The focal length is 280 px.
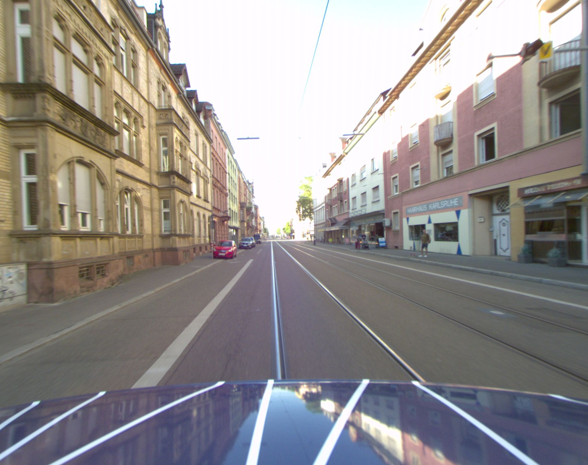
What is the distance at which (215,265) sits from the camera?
17747 mm

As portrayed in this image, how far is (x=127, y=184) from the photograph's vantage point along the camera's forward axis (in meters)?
12.6

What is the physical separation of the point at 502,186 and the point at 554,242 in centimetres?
360

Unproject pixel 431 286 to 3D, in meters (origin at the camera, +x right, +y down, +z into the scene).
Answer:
(4.17, 1.68, 8.99)

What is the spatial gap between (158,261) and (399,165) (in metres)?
21.1

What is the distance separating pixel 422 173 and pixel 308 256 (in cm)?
1034

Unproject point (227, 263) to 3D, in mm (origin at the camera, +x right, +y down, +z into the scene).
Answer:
(-4586, 2124, 18569)

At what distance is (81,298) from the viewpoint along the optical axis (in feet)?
24.6

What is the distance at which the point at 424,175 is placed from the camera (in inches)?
839

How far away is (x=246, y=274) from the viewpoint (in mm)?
12794

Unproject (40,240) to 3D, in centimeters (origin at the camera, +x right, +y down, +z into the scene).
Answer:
(-631, 21, 646)

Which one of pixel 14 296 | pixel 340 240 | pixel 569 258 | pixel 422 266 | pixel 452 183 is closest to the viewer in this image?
pixel 14 296

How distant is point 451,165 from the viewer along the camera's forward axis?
1911 cm

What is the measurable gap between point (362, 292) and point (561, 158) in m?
10.1

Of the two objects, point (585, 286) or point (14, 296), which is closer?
point (14, 296)

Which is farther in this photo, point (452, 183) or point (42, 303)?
point (452, 183)

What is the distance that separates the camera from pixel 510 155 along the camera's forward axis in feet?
46.0

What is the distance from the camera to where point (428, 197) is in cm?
2101

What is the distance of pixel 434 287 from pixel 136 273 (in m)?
12.5

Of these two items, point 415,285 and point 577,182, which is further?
point 577,182

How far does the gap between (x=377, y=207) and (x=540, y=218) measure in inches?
716

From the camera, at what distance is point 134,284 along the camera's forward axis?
33.2 ft

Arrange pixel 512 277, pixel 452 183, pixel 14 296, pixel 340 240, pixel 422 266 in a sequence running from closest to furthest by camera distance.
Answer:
pixel 14 296
pixel 512 277
pixel 422 266
pixel 452 183
pixel 340 240
